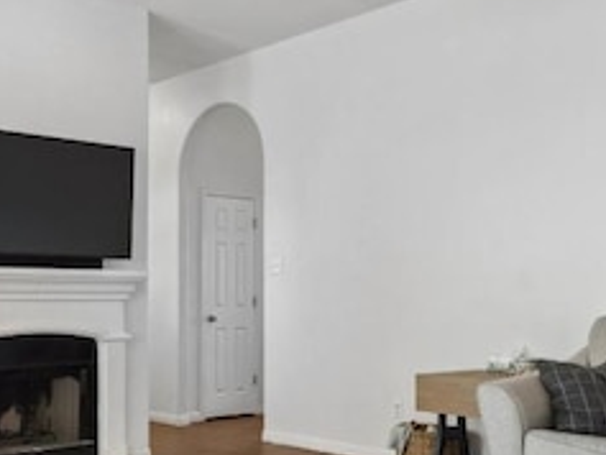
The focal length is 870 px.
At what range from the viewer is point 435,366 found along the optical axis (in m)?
5.50

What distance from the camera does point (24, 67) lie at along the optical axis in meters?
5.04

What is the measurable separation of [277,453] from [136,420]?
1041 millimetres

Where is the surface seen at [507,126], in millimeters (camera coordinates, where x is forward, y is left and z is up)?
(5334, -1135, 564)

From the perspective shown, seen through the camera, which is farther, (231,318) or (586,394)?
(231,318)

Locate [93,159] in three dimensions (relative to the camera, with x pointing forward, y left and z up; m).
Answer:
(5.20, 1.28, 0.41)

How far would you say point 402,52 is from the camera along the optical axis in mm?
5812

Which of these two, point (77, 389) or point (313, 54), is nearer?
point (77, 389)

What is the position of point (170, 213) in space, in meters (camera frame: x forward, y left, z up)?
(7.42, 1.16, 0.12)

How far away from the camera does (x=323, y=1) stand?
18.6ft

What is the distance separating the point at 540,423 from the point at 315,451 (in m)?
2.24

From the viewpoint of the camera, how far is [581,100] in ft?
16.6

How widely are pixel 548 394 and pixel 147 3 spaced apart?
3.36 m

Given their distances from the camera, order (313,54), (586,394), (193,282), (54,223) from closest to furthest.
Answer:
1. (586,394)
2. (54,223)
3. (313,54)
4. (193,282)

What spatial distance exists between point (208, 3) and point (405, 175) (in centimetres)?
165

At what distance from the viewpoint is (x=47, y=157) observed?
496cm

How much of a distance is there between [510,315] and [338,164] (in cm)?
159

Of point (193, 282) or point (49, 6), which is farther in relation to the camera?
point (193, 282)

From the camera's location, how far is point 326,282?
6.10 m

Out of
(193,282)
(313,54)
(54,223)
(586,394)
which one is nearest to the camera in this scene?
(586,394)

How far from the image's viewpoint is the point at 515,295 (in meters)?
5.22

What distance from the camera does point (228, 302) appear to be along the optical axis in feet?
25.9

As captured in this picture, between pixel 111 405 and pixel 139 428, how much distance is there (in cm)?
32
